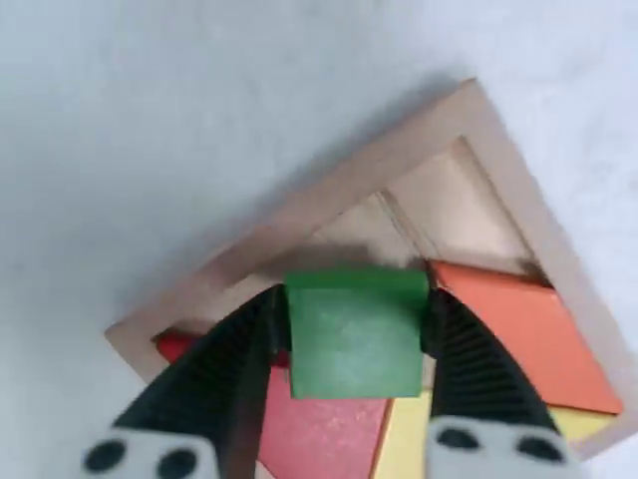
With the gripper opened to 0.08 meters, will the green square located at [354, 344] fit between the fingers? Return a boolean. true
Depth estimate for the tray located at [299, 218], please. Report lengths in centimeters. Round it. 12 centimeters
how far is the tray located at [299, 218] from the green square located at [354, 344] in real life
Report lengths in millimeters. 36 millimeters
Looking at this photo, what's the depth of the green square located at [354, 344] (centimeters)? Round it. 12 centimeters
